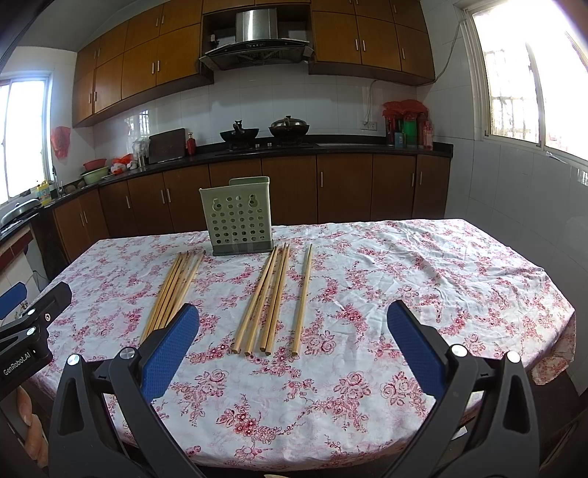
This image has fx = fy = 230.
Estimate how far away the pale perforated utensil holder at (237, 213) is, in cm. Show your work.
Actual span ≈ 12.6 cm
Edges: (205, 218), (270, 213)
Apparent span = sqrt((270 - 205)^2 + (218 - 213)^2) = 65 px
Depth = focal length * actual span / apparent span = 230 * 12.6 / 65 = 44.6 cm
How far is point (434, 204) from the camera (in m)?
1.643
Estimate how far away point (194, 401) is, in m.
0.170
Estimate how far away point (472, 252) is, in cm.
40.9
